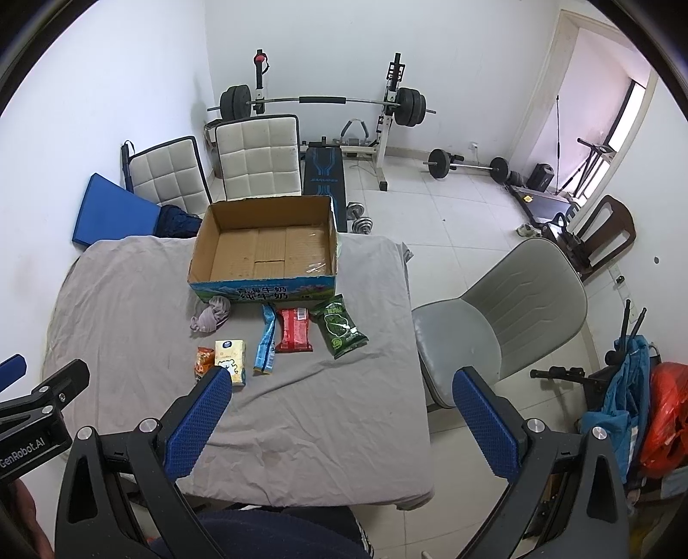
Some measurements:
Input: Guess how far the barbell rack near (318, 100) is from the lens. [centimeters] Tell me briefly.
Output: The barbell rack near (318, 100) is at a depth of 148.4cm.
Input: Judging from the image, how far is the grey office chair near (494, 317) from the yellow tissue pack near (233, 361) in centimeters? Answer in a sentence.
Output: Taking depth into account, the grey office chair near (494, 317) and the yellow tissue pack near (233, 361) are 91.3cm apart.
Input: distance camera the crumpled lilac cloth near (210, 315)
[centimeters] Answer in a sentence.
Output: The crumpled lilac cloth near (210, 315) lies at roughly 53.1cm from the camera.
Input: dist the crumpled lilac cloth near (210, 315) to the green packet near (339, 324) in centimeters? Answer in a sentence.
Output: The crumpled lilac cloth near (210, 315) and the green packet near (339, 324) are 28.6cm apart.
Input: Guess how far the red packet near (293, 328) is from the lens. [centimeters] Answer in a sentence.
Output: The z-distance from the camera to the red packet near (293, 328) is 54.8cm.
Input: Compare the depth of the point at (187, 183) and the yellow tissue pack near (233, 361). Which is farther? Answer in a sentence.
Output: Between the point at (187, 183) and the yellow tissue pack near (233, 361), the more distant from the lens is the point at (187, 183).
Input: What is the depth separation between the point at (221, 494) and the grey office chair near (494, 317), the farther of the two in centimeters? Answer in a sentence.
Output: The additional distance from the camera to the grey office chair near (494, 317), beyond the point at (221, 494), is 54.1cm.
Input: farther from camera: the open empty cardboard box near (262, 248) or the blue packet near (266, 340)? Answer in a sentence.
Output: When the open empty cardboard box near (262, 248) and the blue packet near (266, 340) are compared by camera distance, the farther is the open empty cardboard box.
